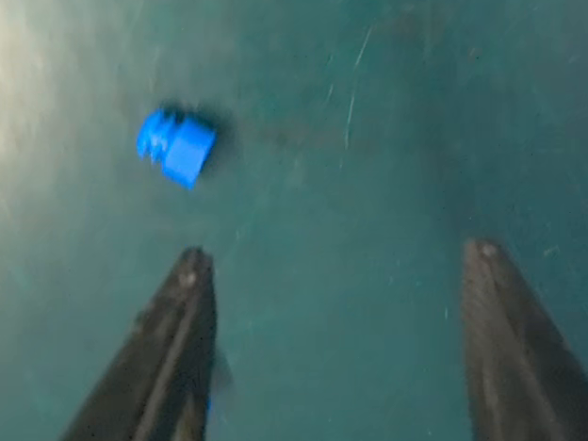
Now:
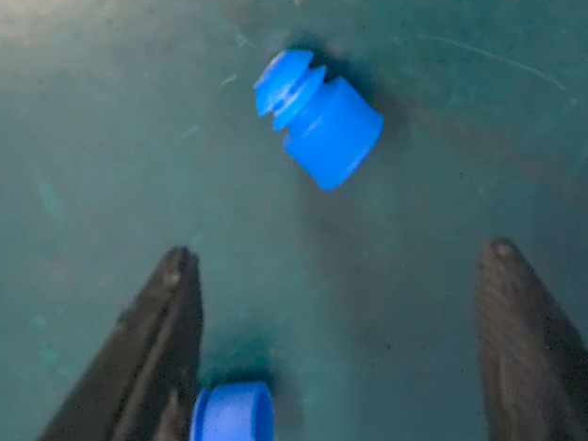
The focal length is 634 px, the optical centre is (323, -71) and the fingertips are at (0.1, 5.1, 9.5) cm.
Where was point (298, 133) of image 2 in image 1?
[164, 158]
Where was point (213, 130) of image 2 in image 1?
[117, 187]
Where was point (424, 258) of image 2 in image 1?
[275, 222]
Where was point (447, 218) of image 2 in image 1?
[281, 189]
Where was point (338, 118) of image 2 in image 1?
[186, 139]
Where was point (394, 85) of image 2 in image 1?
[224, 116]
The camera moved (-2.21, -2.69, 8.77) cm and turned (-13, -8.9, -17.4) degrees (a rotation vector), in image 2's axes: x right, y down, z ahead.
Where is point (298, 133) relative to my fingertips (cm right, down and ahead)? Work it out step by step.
Same point in image 1: (164, 158)
Lens distortion: small
Without the rotation = (164, 158) rotated by (13, 8.9, 17.4) degrees = (234, -36)
Disparity in y = -36 - 133 = -169 px
Pixels from centre = -36 - (-71) = 35 px
Depth = (focal length * move down - pixels from centre * move ahead) / disparity = (634 * (-2.69) - 35 * 8.77) / (-169) = (-1705.46 - 306.95) / (-169) = -2012.41 / (-169) = 11.9 cm
Right of the camera ~ -0.5 cm
Down from the camera ~ 3.6 cm
Offset = (right, down, depth) - fingertips = (-0.5, 3.6, 11.9) - (0.1, 5.1, 9.5) = (-0.6, -1.5, 2.4) cm
Would the fingertips close on that exact spot? no
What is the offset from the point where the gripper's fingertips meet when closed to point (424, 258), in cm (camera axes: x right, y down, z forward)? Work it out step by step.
Same point in image 1: (275, 222)
Lens distortion: small
Without the rotation = (275, 222) rotated by (13, 8.9, 17.4) degrees = (314, 51)
Disparity in y = 51 - 258 = -207 px
Pixels from centre = 51 - (-71) = 122 px
Depth = (focal length * move down - pixels from centre * move ahead) / disparity = (634 * (-2.69) - 122 * 8.77) / (-207) = (-1705.46 - 1069.94) / (-207) = -2775.4 / (-207) = 13.4 cm
Right of the camera ~ 2.1 cm
Down from the camera ~ 6.5 cm
Offset = (right, down, depth) - fingertips = (2.1, 6.5, 13.4) - (0.1, 5.1, 9.5) = (2.0, 1.4, 3.9) cm
Would the fingertips close on that exact spot? no
